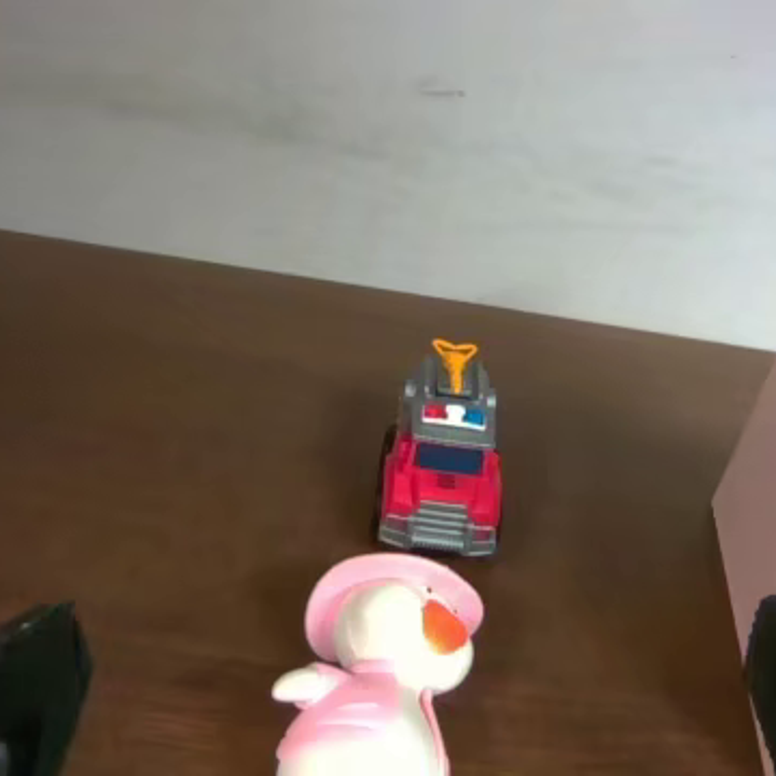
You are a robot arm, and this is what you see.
Operator: How deep is the truck relative to the fingertips, in the gripper's pointing direction? (Unit: inches) Digits only.
Robot: 7.5
Operator: How deep is the pink-hatted duck toy relative to the fingertips, in the gripper's pointing direction? (Unit: inches) Digits only.
Robot: 4.3
Operator: sideways offset the truck vs gripper
(Unit: inches) Digits only. Count right as positive.
Robot: 0.3
Operator: Sideways distance, fingertips to the pink-hatted duck toy? (Unit: inches) Digits only. Count right as positive.
Robot: -0.4
